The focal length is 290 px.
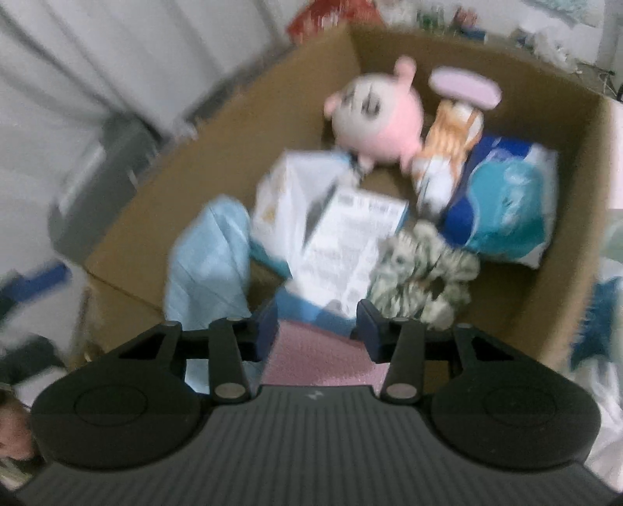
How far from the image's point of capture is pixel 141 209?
0.209 m

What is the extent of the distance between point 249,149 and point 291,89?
0.073 metres

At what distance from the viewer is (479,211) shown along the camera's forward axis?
19.2 cm

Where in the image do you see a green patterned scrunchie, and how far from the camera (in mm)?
[425,273], 197 mm

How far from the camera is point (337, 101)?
0.283 m

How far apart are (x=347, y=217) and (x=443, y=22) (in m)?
1.610

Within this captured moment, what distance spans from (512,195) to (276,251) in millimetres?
192

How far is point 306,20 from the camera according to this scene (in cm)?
101.2

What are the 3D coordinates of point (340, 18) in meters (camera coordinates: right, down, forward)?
(0.114, -0.978, 1.021)

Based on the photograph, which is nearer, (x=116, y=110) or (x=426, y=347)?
(x=426, y=347)

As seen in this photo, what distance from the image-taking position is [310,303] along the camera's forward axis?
21.8 centimetres

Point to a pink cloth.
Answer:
(312, 358)

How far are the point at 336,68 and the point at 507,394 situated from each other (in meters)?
0.315

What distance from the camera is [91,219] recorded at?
2.613 feet

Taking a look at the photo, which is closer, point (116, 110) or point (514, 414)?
point (514, 414)

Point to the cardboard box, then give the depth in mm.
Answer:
(241, 129), 241 mm

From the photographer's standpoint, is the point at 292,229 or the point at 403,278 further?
the point at 292,229

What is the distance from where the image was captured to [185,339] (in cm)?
7.9

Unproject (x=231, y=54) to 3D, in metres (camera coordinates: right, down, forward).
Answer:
(-0.383, -0.847, 1.113)

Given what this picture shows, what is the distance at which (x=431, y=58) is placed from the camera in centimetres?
22.6
